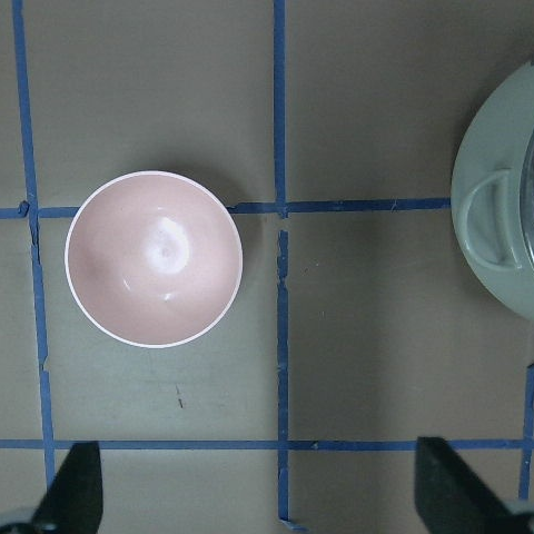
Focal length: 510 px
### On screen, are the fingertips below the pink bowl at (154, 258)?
yes

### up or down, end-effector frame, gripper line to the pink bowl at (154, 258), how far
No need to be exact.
up: 3 centimeters

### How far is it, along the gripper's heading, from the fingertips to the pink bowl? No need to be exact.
around 33 centimeters

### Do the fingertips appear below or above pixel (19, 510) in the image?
above

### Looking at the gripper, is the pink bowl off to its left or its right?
left

